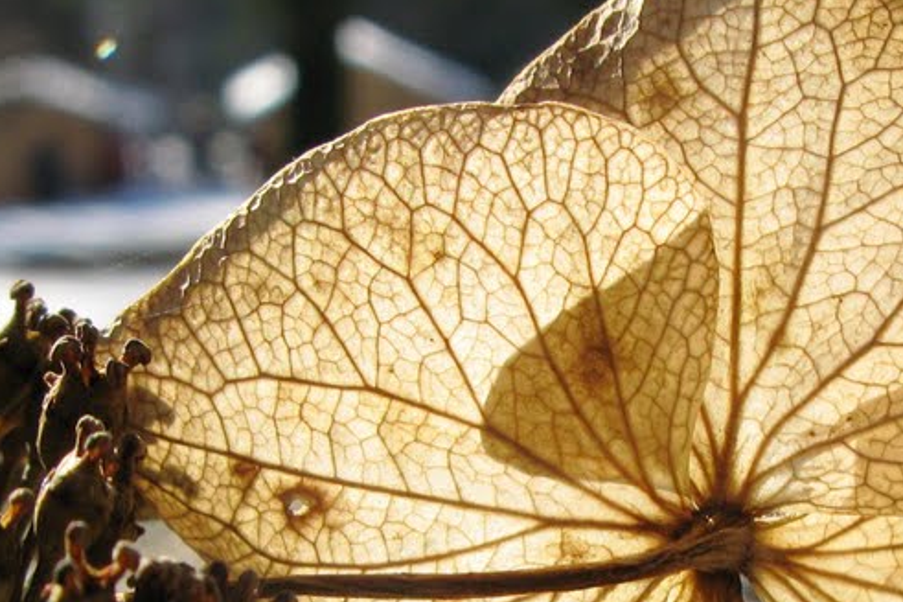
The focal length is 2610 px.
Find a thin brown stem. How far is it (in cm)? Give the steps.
Pixel: (534, 580)
Opposite edges: (265, 591), (753, 547)
Apparent span = √((753 - 265)² + (591 - 547)²) = 490 px
Actual span ≈ 1.5 cm
Depth = focal length · actual span / apparent span = 2610 · 1.5 / 490 = 8.0 cm
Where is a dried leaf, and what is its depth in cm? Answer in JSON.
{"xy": [696, 475], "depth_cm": 8.2}
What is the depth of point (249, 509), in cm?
8.1
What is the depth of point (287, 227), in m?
0.079
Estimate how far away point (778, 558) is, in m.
0.083
